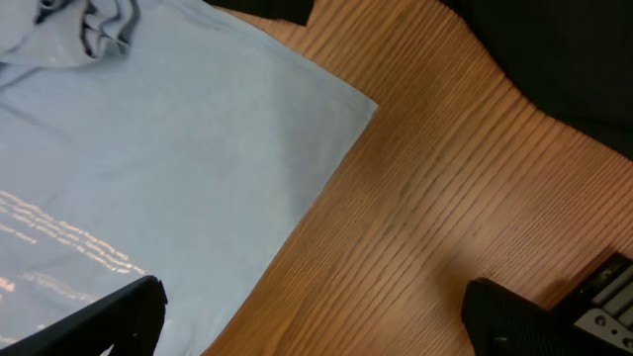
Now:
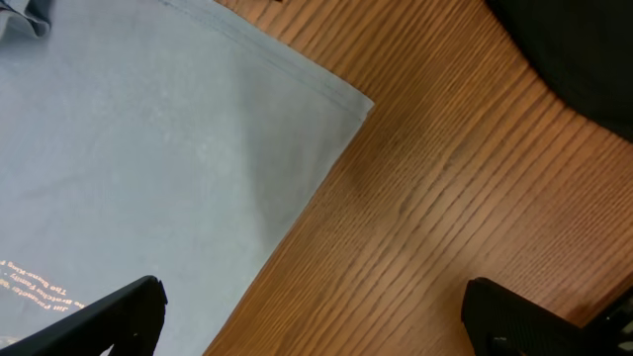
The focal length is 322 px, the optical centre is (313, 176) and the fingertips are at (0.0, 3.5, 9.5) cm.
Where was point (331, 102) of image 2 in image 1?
[344, 105]
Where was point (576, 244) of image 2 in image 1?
[551, 226]
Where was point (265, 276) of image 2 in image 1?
[288, 249]
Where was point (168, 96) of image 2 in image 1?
[215, 102]
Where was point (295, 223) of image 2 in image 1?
[313, 204]
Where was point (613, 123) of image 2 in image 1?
[578, 122]
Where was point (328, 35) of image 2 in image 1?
[343, 51]
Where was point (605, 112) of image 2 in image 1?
[571, 113]
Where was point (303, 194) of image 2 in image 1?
[319, 179]
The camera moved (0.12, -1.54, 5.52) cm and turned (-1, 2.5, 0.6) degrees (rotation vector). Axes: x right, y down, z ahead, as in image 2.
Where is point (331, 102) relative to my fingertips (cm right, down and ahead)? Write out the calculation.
In image 1: (344, 105)
Lens distortion: small
With the camera's turn undone = (344, 105) rotated by (1, -2.5, -0.6) degrees = (329, 99)
Disparity in y = 99 − 102 = -3 px, too small to triangulate
Depth ≈ 21.8 cm
Right of the camera = (x − centre x) × depth ÷ focal length = (331 − 313) × 21.8 ÷ 322 = 1.2 cm
Down from the camera = (y − centre y) × depth ÷ focal length = (102 − 176) × 21.8 ÷ 322 = -5.0 cm
Offset = (right, down, depth) − fingertips = (1.2, -5.0, 21.8) − (0.0, 3.5, 9.5) = (1.2, -8.5, 12.3) cm
Between the fingers? no
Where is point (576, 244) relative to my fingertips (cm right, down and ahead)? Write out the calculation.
In image 1: (551, 226)
Lens distortion: small
With the camera's turn undone = (551, 226) rotated by (1, -2.5, -0.6) degrees = (530, 216)
Disparity in x = 530 − 576 = -46 px
Pixels from centre = 530 − 313 = 217 px
Depth = (focal length × move right − pixels from centre × move ahead) ÷ disparity = (322 × 0.12 − 217 × 5.52) ÷ (-46) = (38.64 − 1197.84) ÷ (-46) = -1159.2 ÷ (-46) = 25.2 cm
Right of the camera ≈ 20.8 cm
Down from the camera ≈ 5.4 cm
Offset = (right, down, depth) − fingertips = (20.8, 5.4, 25.2) − (0.0, 3.5, 9.5) = (20.8, 1.9, 15.7) cm
Between the fingers? no
